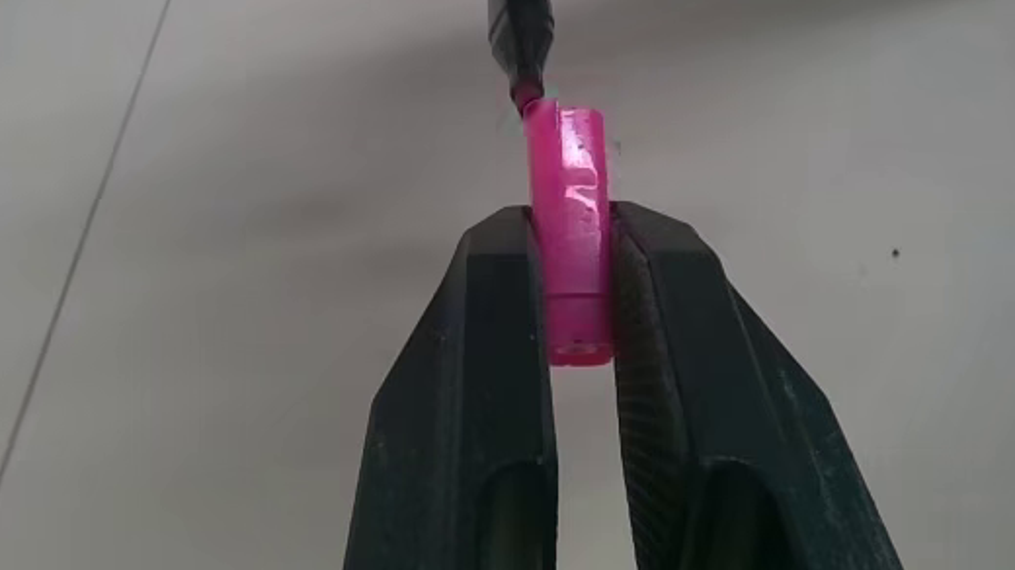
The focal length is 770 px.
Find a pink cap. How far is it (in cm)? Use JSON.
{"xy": [563, 133], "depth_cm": 10.0}
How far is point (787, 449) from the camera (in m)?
0.06
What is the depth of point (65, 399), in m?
0.20
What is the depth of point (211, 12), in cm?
31.1
